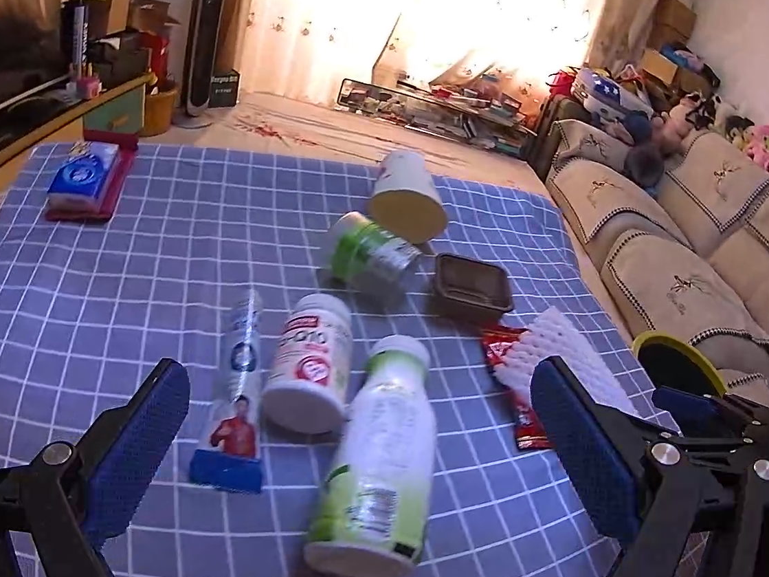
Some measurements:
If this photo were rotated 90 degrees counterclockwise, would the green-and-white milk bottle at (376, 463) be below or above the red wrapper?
below

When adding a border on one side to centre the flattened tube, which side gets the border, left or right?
left

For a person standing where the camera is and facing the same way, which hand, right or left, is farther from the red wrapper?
left

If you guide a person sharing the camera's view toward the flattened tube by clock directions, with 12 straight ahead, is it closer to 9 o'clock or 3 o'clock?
9 o'clock

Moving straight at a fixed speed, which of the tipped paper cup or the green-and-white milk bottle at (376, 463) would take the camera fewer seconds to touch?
the green-and-white milk bottle

